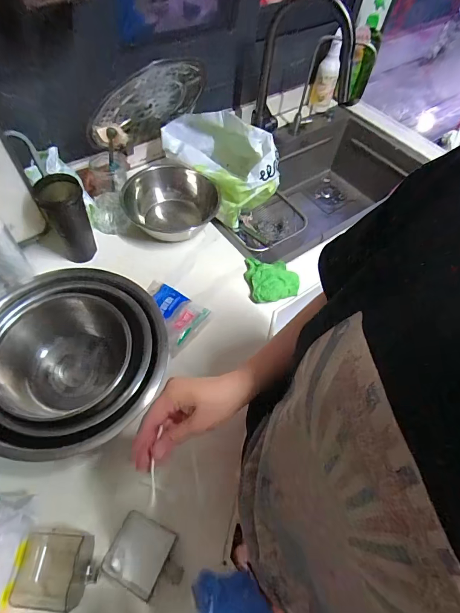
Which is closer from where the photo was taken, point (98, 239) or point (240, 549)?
point (240, 549)

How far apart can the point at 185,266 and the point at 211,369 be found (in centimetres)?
24.0

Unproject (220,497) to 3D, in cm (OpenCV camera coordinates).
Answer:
(-1.6, 29.9, 53.7)

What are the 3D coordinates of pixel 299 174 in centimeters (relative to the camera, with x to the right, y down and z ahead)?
(25.1, -48.1, 125.7)

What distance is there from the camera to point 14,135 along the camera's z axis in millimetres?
621

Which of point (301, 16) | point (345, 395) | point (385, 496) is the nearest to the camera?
point (385, 496)

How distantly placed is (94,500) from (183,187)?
70.6 cm

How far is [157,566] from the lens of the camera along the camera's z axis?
45.4 cm

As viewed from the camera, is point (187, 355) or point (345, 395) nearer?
point (345, 395)

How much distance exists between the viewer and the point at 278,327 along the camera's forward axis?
725 mm

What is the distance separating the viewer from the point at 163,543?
0.465m

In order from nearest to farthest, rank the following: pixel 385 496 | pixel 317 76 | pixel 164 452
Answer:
pixel 385 496
pixel 164 452
pixel 317 76

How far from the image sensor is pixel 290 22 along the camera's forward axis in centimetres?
91.2

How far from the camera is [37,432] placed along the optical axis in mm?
506

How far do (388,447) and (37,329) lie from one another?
22.43 inches

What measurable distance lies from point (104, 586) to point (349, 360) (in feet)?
1.546

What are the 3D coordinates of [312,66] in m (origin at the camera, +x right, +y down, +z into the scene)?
(0.244, -0.712, 1.027)

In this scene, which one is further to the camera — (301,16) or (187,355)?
(301,16)

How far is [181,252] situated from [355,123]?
2.663ft

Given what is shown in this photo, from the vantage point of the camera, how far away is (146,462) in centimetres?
37.6

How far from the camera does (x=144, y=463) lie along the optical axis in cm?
37.6

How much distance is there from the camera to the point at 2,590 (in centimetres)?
43.3

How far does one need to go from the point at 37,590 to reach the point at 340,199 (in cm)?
129.7
